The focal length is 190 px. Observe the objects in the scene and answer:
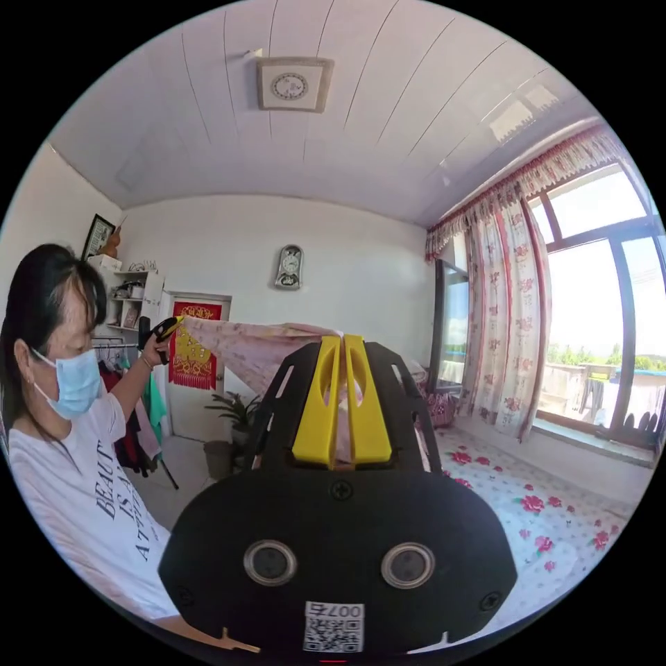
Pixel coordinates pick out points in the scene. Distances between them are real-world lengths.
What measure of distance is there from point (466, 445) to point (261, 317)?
254.7cm

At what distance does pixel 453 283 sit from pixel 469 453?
1920mm

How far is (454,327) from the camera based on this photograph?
2119 mm

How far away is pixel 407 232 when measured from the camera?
94.81 inches

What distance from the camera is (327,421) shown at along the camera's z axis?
0.07 meters

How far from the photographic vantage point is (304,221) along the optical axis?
213.9cm

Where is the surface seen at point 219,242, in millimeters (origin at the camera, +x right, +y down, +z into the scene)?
(-1392, -1170, 1952)

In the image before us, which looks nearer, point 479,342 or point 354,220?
point 479,342

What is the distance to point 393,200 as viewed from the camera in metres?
2.02

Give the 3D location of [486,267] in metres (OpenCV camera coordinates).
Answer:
(1.635, -0.765, 1.616)

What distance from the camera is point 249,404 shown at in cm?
197.6

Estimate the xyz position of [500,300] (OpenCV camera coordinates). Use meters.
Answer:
(1.649, -0.385, 1.481)

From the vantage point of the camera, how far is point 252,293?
2076 mm

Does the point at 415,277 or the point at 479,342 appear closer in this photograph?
the point at 479,342

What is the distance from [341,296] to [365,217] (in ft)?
3.83

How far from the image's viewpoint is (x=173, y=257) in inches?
72.11

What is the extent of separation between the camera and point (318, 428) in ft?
0.22

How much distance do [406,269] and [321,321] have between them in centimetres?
135.3

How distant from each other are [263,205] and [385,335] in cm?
229.2

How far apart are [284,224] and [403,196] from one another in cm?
149.9

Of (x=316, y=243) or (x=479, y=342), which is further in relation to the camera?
(x=316, y=243)
